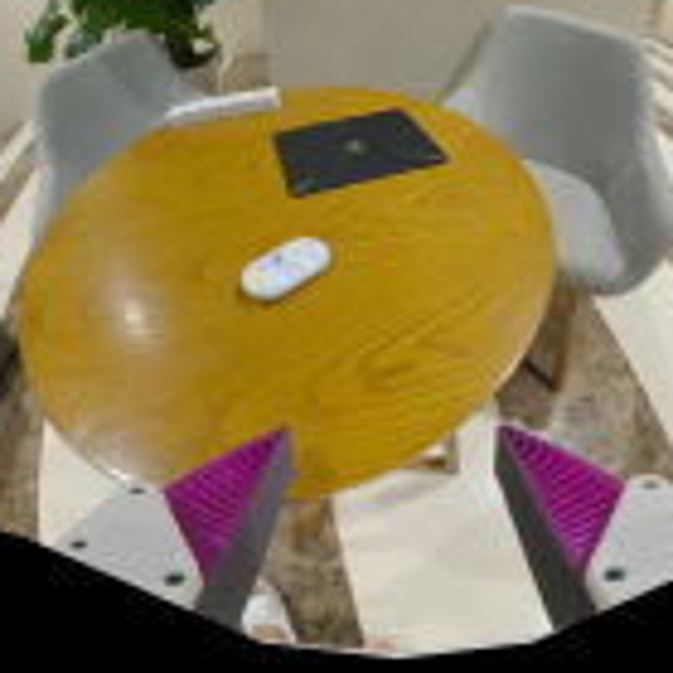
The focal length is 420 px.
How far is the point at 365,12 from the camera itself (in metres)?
0.96

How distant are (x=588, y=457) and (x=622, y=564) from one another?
4.331 ft

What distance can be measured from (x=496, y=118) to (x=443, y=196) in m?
0.77

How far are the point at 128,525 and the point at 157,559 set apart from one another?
0.02 meters

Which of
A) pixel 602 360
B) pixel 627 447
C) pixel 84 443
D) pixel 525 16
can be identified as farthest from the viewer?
pixel 602 360

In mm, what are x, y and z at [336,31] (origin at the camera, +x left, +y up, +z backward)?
(31, 882, -1010)

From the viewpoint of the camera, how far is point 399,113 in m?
0.68

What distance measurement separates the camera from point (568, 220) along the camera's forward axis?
37.31 inches

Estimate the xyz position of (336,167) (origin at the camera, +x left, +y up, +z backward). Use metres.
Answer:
(0.005, 0.251, -0.599)

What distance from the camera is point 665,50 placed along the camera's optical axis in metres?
3.58

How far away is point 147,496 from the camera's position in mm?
106

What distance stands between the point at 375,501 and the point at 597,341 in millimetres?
972

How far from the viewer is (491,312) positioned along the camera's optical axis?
16.71 inches

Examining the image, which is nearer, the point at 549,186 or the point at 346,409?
the point at 346,409

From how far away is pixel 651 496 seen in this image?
0.279 ft

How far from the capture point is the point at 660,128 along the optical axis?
2.23 metres

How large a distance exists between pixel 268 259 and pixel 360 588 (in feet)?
3.15

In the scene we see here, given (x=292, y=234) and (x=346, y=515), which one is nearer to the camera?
(x=292, y=234)

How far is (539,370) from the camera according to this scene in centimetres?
129.5

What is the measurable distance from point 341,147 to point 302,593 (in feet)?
3.56

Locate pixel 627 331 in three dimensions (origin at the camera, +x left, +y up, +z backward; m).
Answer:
(-1.095, -0.017, -1.346)

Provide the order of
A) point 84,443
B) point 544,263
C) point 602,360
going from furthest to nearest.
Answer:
point 602,360 > point 544,263 > point 84,443

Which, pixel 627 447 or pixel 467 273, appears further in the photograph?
pixel 627 447
